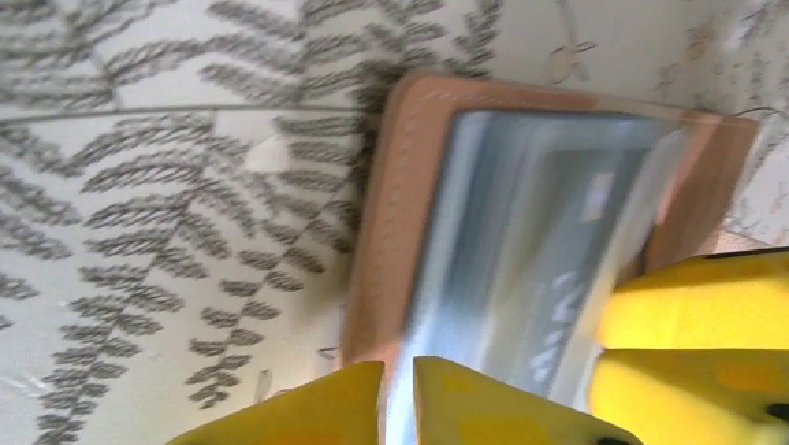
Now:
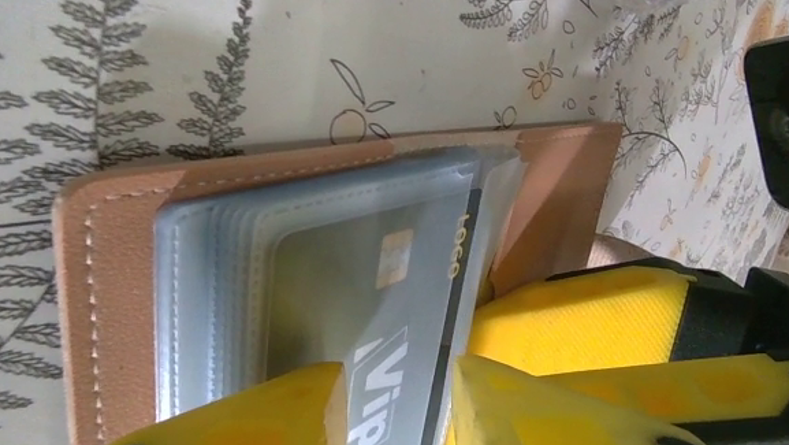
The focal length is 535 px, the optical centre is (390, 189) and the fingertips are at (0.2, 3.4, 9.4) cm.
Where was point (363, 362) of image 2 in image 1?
[557, 291]
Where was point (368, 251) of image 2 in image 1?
[585, 185]
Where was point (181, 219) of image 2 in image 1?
[472, 125]
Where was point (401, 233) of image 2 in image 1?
[606, 175]
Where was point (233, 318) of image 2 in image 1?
[494, 220]
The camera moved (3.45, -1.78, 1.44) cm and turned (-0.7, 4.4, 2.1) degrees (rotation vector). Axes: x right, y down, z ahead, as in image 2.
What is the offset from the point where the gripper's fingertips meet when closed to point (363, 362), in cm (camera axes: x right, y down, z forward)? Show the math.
In image 1: (557, 291)
Lens distortion: small
Without the rotation = (557, 291) rotated by (0.7, -4.4, -2.1) degrees = (516, 277)
Disparity in x = 516 − 363 = 153 px
Pixels from centre = 516 − 390 = 126 px
Depth = (focal length × move right − pixels from centre × move ahead) / disparity = (535 × 3.45 − 126 × 1.44) / 153 = (1845.75 − 181.44) / 153 = 1664.31 / 153 = 10.9 cm
Right of the camera = (x − centre x) × depth / focal length = (363 − 390) × 10.9 / 535 = -0.6 cm
Down from the camera = (y − centre y) × depth / focal length = (362 − 189) × 10.9 / 535 = 3.5 cm
From the fingertips = (right, down, depth) − fingertips = (-0.6, 3.5, 10.9) − (0.2, 3.4, 9.4) = (-0.8, 0.1, 1.5) cm
Between the fingers? maybe
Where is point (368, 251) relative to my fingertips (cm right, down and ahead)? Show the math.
In image 1: (585, 185)
Lens distortion: small
Without the rotation = (585, 185) rotated by (0.7, -4.4, -2.1) degrees = (539, 172)
Disparity in x = 539 − 368 = 171 px
Pixels from centre = 539 − 390 = 149 px
Depth = (focal length × move right − pixels from centre × move ahead) / disparity = (535 × 3.45 − 149 × 1.44) / 171 = (1845.75 − 214.56) / 171 = 1631.19 / 171 = 9.5 cm
Right of the camera = (x − centre x) × depth / focal length = (368 − 390) × 9.5 / 535 = -0.4 cm
Down from the camera = (y − centre y) × depth / focal length = (251 − 189) × 9.5 / 535 = 1.1 cm
From the fingertips = (right, down, depth) − fingertips = (-0.4, 1.1, 9.5) − (0.2, 3.4, 9.4) = (-0.6, -2.3, 0.1) cm
Between the fingers? no
